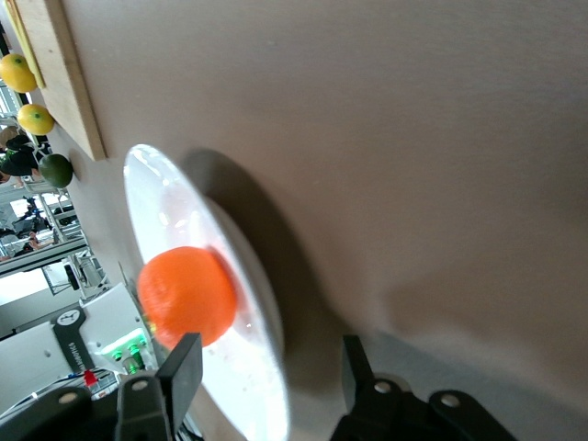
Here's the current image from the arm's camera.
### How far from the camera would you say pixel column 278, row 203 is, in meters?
Maybe 0.180 m.

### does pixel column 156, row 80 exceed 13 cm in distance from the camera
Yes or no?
Yes

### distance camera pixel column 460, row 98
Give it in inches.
3.6 in or so.

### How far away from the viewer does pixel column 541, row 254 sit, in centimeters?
The camera is 9.0 cm from pixel column 541, row 254.

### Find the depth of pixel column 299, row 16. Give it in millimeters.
Pixel column 299, row 16 sits about 127 mm away.

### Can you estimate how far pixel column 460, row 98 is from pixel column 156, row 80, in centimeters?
That's roughly 22.2 cm.

